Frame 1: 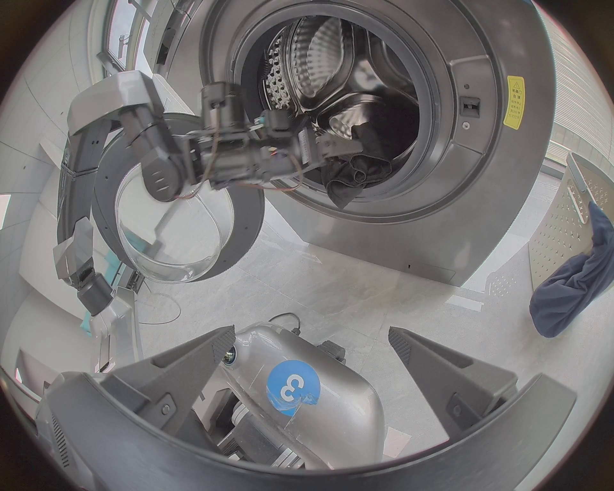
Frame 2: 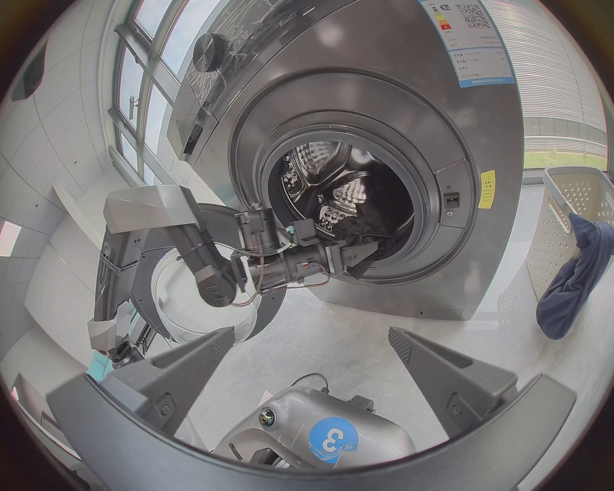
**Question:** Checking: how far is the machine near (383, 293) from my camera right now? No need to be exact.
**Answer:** 428 mm

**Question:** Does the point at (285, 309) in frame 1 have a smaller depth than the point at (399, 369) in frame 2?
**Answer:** no

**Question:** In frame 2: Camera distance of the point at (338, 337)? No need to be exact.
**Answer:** 589 mm

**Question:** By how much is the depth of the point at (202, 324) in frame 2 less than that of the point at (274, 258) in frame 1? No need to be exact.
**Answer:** 357 mm

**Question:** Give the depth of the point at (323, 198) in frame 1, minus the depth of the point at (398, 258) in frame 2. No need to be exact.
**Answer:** 70 mm

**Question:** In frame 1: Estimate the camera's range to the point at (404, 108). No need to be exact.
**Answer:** 310 mm

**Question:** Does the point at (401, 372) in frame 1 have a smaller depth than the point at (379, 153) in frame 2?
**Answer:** no

